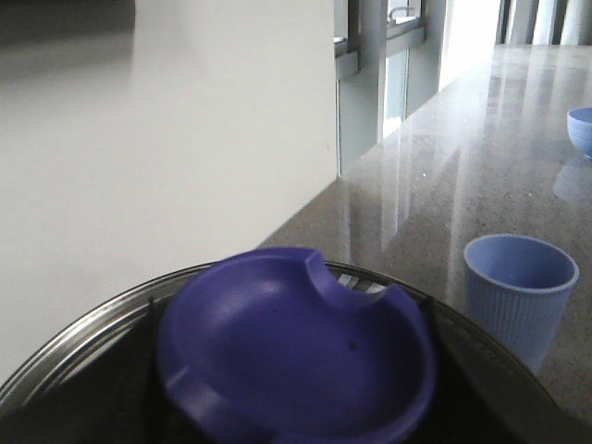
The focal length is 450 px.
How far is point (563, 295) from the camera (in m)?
0.338
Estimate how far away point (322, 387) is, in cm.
8.9
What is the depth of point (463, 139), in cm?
96.1
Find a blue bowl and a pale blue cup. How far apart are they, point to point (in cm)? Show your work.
Blue bowl: pixel (274, 353), depth ≈ 9.5 cm
Pale blue cup: pixel (521, 277), depth ≈ 39.9 cm
Difference in the image plane ≈ 20.2 cm
Depth difference = 39.9 − 9.5 = 30.4 cm
Total distance = √(difference in the image plane² + depth difference²) = √(20.2² + 30.4²) = 36.5 cm
